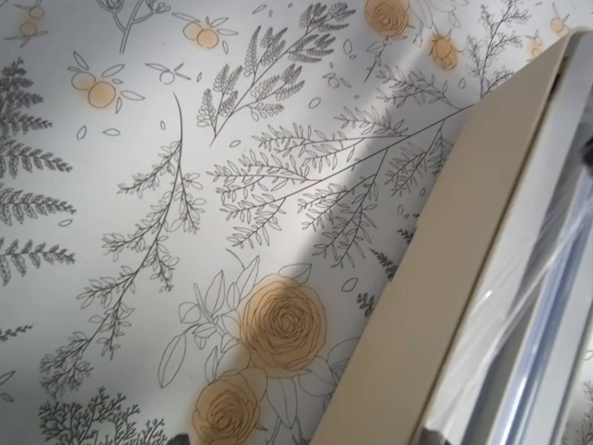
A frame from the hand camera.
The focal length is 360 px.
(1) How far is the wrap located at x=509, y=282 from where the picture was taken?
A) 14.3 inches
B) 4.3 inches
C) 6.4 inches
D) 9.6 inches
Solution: B)
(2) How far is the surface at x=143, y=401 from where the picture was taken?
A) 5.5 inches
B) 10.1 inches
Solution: A)
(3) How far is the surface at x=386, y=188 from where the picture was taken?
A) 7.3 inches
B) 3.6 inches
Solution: A)
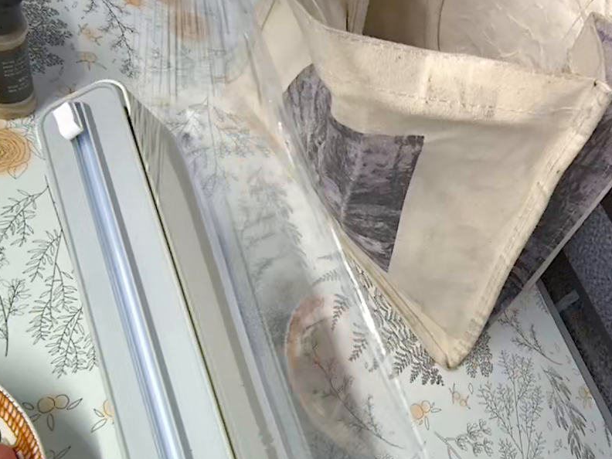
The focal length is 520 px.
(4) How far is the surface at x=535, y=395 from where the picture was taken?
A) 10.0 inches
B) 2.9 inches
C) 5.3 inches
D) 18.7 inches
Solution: D)
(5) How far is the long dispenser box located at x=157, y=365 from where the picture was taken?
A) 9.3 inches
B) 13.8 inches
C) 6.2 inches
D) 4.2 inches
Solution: A)
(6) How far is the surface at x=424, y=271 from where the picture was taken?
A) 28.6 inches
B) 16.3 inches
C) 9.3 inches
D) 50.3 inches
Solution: B)
